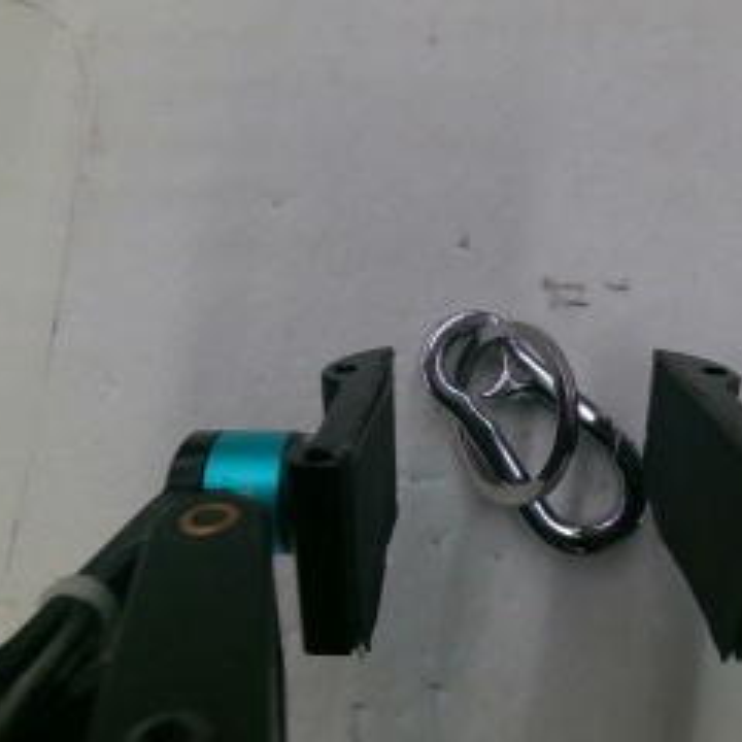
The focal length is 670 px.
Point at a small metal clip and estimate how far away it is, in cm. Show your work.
Pixel: (536, 372)
Endpoints: (442, 323), (614, 542)
Size in the image = √((614 - 442)² + (542 - 323)²) = 278 px
Real size ≈ 4.9 cm
Depth = focal length · real size / size in the image = 670 · 4.9 / 278 = 11.8 cm
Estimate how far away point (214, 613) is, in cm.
5.4
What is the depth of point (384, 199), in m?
0.13
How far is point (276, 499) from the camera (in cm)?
7.5
